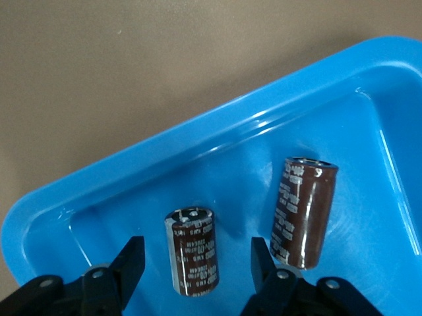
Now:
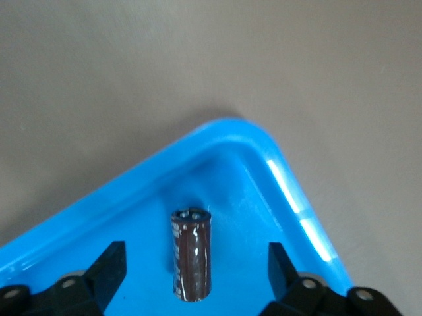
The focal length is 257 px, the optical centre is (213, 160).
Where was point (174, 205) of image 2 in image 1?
[284, 151]
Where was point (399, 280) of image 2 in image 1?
out of view
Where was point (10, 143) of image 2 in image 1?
[103, 50]
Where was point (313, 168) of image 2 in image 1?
out of view
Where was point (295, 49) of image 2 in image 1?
out of view
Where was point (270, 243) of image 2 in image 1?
on the gripper
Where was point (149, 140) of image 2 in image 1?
[267, 67]
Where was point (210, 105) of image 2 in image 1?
[348, 32]
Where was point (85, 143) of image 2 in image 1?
[190, 62]
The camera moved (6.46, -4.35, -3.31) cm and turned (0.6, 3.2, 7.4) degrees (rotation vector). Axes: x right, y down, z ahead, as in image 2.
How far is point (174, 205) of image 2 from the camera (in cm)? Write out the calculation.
In image 1: (284, 151)
Lens distortion: small
Without the rotation = (284, 151) rotated by (-0.6, -3.2, -7.4) degrees = (267, 146)
Disparity in x = 267 − 174 = 93 px
Pixels from centre = 267 − 213 = 54 px
Depth = (focal length × move right − pixels from centre × move ahead) / disparity = (257 × 6.46 − 54 × (-3.31)) / 93 = (1660.22 − (-178.74)) / 93 = 1838.96 / 93 = 19.8 cm
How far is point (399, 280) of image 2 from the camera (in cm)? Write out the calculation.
In image 1: out of view, so can't triangulate
Depth ≈ 22.4 cm
